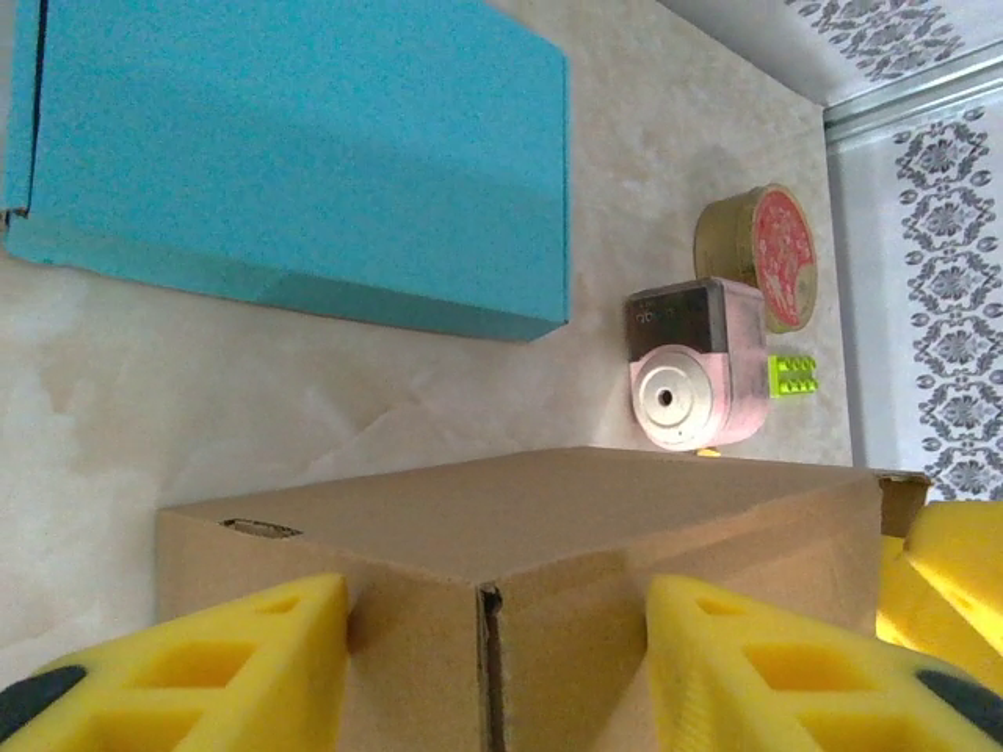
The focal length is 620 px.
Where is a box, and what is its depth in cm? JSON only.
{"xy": [499, 572], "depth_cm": 8.1}
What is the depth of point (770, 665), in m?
0.071
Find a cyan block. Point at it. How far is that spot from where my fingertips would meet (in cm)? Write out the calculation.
Where the fingertips would meet: pixel (496, 606), depth ≈ 9.4 cm
Cyan block: pixel (353, 160), depth ≈ 20.7 cm
Forward = object depth − fingertip depth = 20.7 − 9.4 = 11.3 cm
Right of the fingertips ≈ -4.7 cm
Down from the fingertips ≈ -10.9 cm
Total distance = √(forward² + right² + down²) = √(11.3² + (-4.7)² + (-10.9)²) = 16.4 cm
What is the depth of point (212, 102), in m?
0.178
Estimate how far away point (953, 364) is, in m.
0.564
